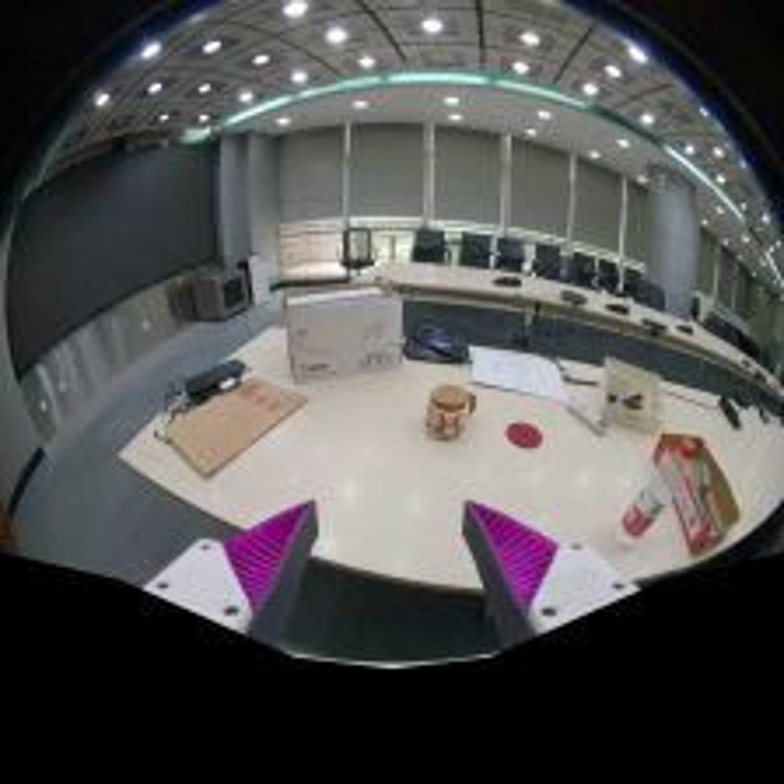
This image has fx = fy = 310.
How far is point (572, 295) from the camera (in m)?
1.888
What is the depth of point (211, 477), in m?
0.524
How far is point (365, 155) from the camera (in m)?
4.026
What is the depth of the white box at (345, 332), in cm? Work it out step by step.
True size: about 30.4 cm
Edge pixels: (290, 340), (401, 326)
Size in the image = sqrt((401 - 290)^2 + (340 - 326)^2) = 112 px
Distance = focal length * true size / size in the image = 310 * 30.4 / 112 = 84.1 cm
